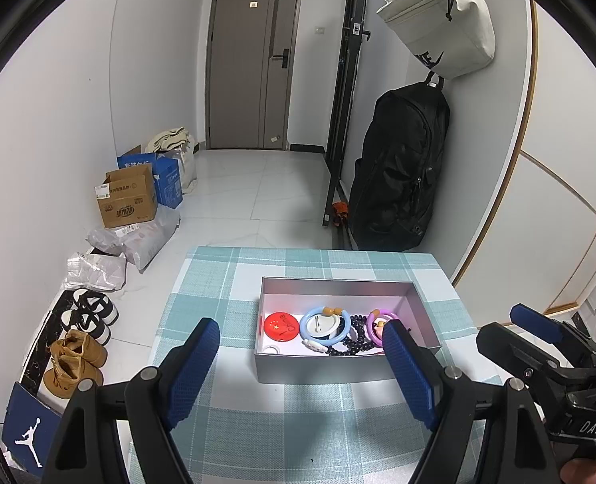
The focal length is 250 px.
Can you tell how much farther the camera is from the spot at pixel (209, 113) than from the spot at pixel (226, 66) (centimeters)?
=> 29.0
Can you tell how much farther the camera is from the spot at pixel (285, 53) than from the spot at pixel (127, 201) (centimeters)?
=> 94.5
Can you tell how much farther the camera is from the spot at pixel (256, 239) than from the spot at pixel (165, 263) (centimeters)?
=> 20.3
